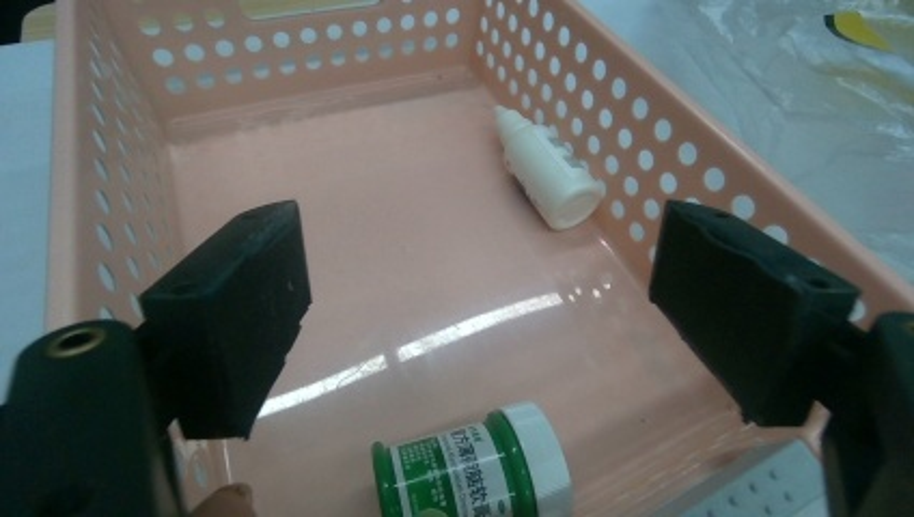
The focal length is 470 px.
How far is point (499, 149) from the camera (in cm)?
27.4
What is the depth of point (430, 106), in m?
0.293
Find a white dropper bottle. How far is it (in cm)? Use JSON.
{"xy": [565, 192], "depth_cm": 22.0}
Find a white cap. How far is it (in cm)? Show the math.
Pixel: (537, 438)
Edges: (529, 464), (561, 452)
Span in pixels = sqrt((561 - 529)^2 + (464 - 452)^2) = 34 px
True span: about 1.1 cm
Distance from the camera = focal length * true span / span in pixels = 470 * 1.1 / 34 = 15.2 cm
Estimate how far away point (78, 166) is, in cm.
13.3
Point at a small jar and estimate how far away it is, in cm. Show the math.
Pixel: (486, 468)
Edges: (374, 459), (563, 459)
Span in pixels = 563 - 374 = 189 px
True span: about 5.8 cm
Distance from the camera = focal length * true span / span in pixels = 470 * 5.8 / 189 = 14.4 cm
